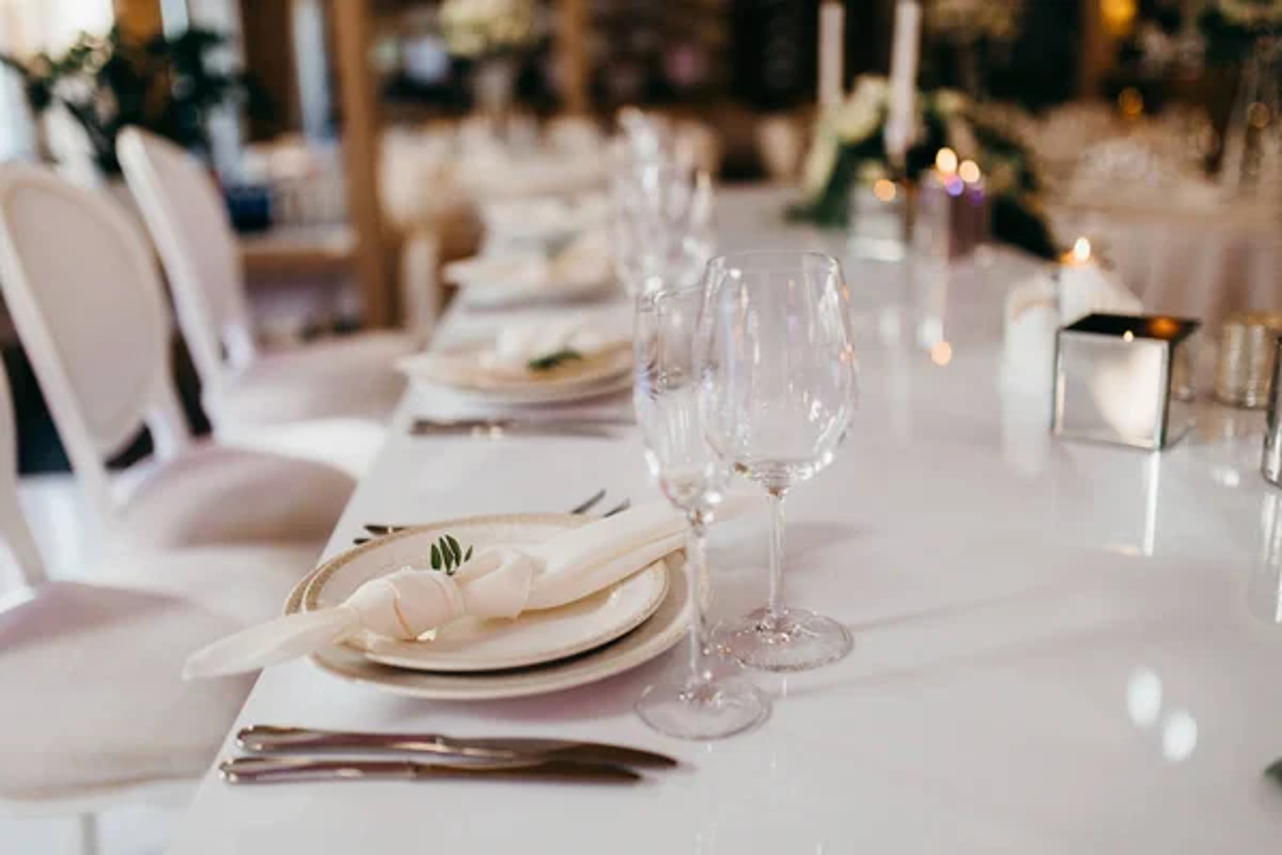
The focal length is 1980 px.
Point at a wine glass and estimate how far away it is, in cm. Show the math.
Location: (699, 503)
Edges: (665, 293), (708, 738)
Apparent span = sqrt((708 - 665)^2 + (738 - 293)^2) = 447 px
True span ≈ 24.4 cm
Distance from the camera = focal length * true span / apparent span = 1980 * 24.4 / 447 = 108.1 cm
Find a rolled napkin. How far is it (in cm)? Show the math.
Location: (466, 588)
Edges: (184, 670), (753, 503)
Apparent span = sqrt((753 - 184)^2 + (670 - 503)^2) = 593 px
True span ≈ 33.6 cm
Distance from the camera = focal length * true span / apparent span = 1980 * 33.6 / 593 = 112.2 cm
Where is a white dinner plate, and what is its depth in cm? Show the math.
Location: (528, 676)
Edges: (319, 667), (682, 633)
Apparent span = sqrt((682 - 319)^2 + (667 - 633)^2) = 365 px
True span ≈ 20.1 cm
Distance from the camera = focal length * true span / apparent span = 1980 * 20.1 / 365 = 109.0 cm
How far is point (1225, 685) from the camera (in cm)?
109.4
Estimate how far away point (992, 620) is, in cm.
118.0
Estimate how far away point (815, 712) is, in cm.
107.6
